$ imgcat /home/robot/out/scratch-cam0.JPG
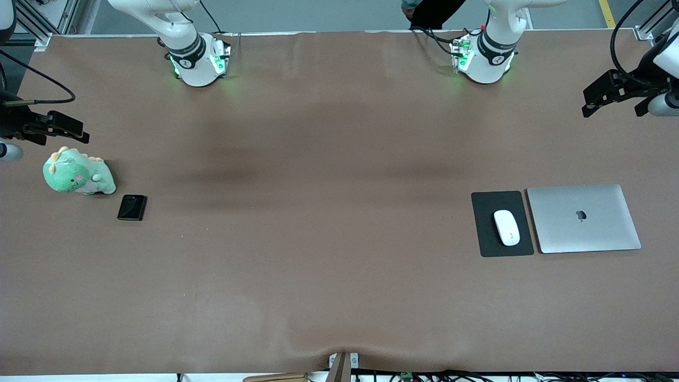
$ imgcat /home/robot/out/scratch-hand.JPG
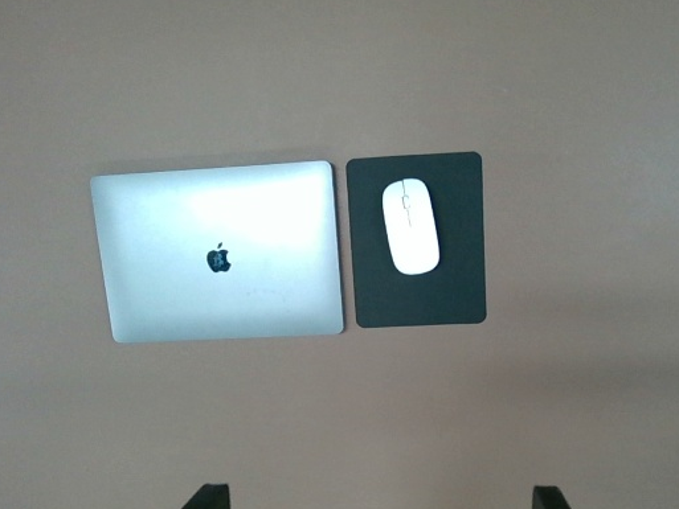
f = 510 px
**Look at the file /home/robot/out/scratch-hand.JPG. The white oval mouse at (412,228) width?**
Around 5.8 centimetres across.

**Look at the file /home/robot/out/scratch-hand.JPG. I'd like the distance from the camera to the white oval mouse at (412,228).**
Roughly 60.7 centimetres from the viewpoint.

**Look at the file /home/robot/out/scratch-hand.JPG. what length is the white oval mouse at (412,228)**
It measures roughly 11.3 centimetres.

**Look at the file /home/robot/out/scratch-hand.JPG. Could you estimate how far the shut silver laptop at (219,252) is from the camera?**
Looks like 63.5 centimetres.

